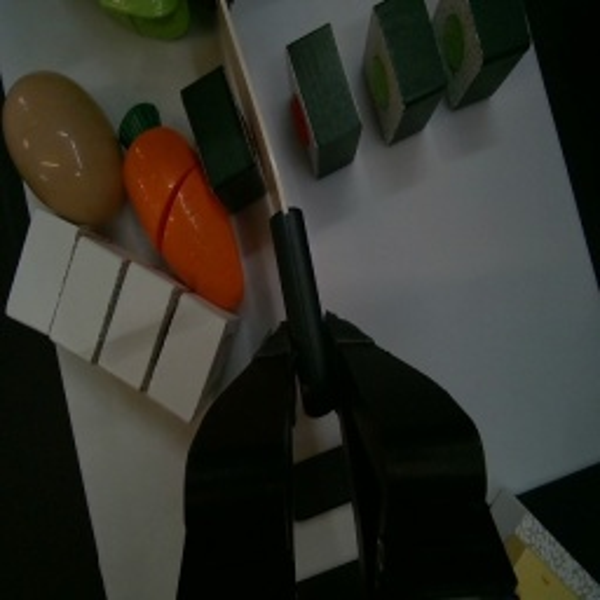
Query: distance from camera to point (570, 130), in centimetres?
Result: Approximately 18.9 centimetres.
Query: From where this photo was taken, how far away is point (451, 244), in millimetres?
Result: Depth: 185 millimetres.
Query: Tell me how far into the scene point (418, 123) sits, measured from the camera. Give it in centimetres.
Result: 17.2 centimetres, roughly.
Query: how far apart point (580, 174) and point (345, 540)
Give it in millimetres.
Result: That's roughly 185 millimetres.
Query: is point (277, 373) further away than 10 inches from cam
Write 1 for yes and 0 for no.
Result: 0
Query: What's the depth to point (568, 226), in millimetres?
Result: 185 millimetres, roughly.
